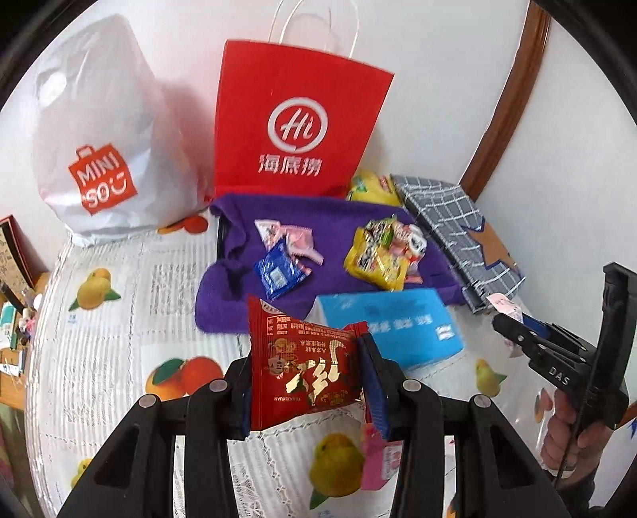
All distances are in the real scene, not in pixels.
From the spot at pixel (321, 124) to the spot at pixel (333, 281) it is 22.4 cm.
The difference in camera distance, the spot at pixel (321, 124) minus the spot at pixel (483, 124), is -16.8 cm.
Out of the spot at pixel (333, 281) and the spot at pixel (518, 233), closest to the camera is the spot at pixel (333, 281).
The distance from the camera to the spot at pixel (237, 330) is 23.9 cm.
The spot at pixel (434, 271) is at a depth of 35.9 cm.
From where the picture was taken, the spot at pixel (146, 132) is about 19.4 cm away.
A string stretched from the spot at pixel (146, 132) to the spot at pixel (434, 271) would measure 44.6 cm.
